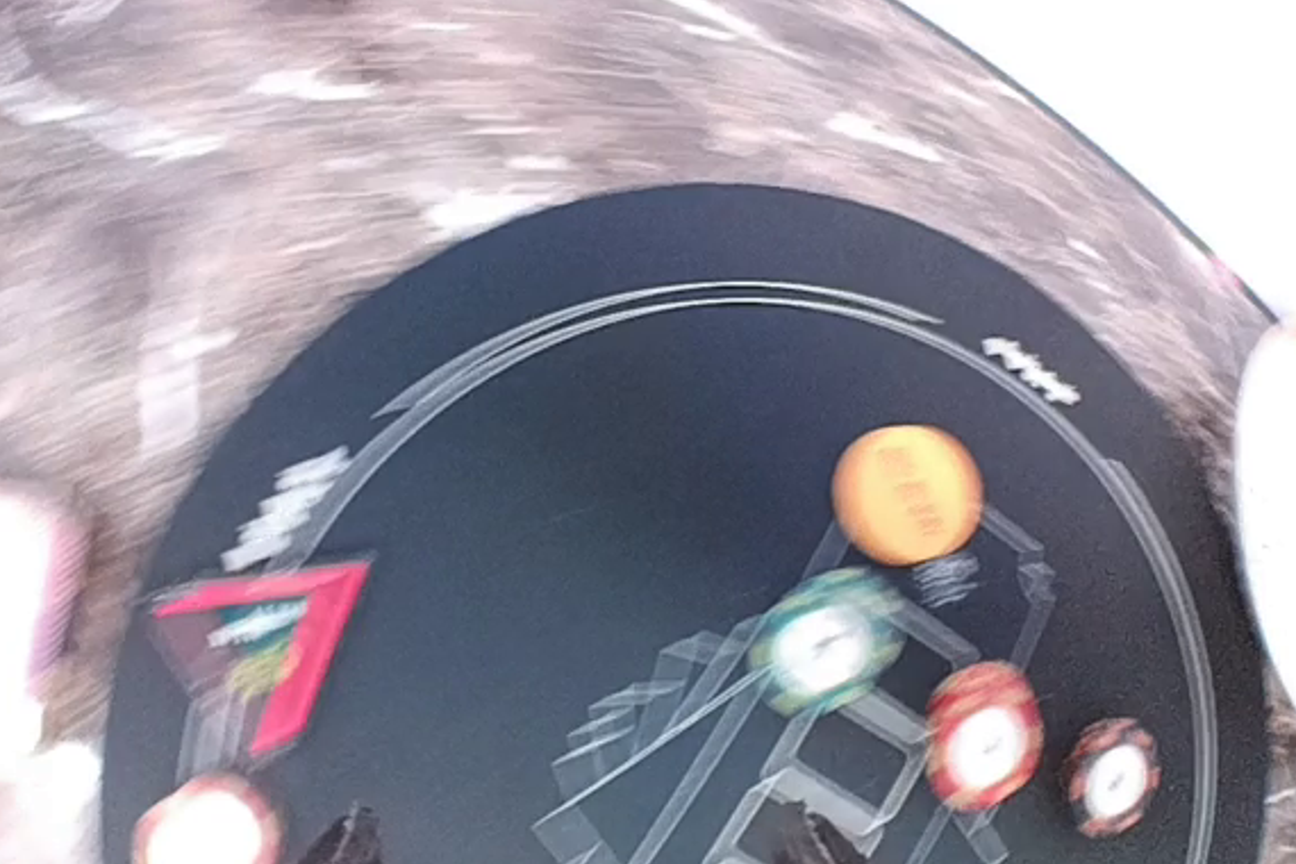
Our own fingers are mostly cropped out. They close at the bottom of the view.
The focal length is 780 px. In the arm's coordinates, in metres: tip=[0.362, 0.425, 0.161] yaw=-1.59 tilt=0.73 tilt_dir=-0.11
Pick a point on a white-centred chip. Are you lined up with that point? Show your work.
White-centred chip: at (1115, 787)
Spot straight below the gripper: (545, 755)
Offset right in the image ≈ 0.208 m
Offset up in the image ≈ -0.030 m
Image right, in the arm's axes = (cos(yaw), sin(yaw)) = (cos(-1.59), sin(-1.59)) = (-0.019, -1.000)
Image up, in the arm's axes = (-sin(yaw), cos(yaw)) = (1.000, -0.019)
Move = offset right × image right + offset up × image up = 0.208 × (-0.019, -1.000) + (-0.030) × (1.000, -0.019) = (-0.034, -0.207) m
Target = tip + move = (0.362, 0.425) + (-0.034, -0.207) = (0.328, 0.218) m
Distance to move = √((-0.034)² + (-0.207)²) = 0.210 m
Lined up (within 0.02 m)? 0.210 ≥ 0.02, so no
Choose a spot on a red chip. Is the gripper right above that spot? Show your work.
Red chip: at (985, 721)
Spot straight below the gripper: (545, 755)
Offset right in the image ≈ 0.147 m
Offset up in the image ≈ 0.003 m
Image right, in the arm's axes = (cos(yaw), sin(yaw)) = (cos(-1.59), sin(-1.59)) = (-0.019, -1.000)
Image up, in the arm's axes = (-sin(yaw), cos(yaw)) = (1.000, -0.019)
Move = offset right × image right + offset up × image up = 0.147 × (-0.019, -1.000) + 0.003 × (1.000, -0.019) = (0.000, -0.147) m
Target = tip + move = (0.362, 0.425) + (0.000, -0.147) = (0.362, 0.278) m
Distance to move = √(0.000² + (-0.147)²) = 0.147 m
Lined up (within 0.02 m)? 0.147 ≥ 0.02, so no
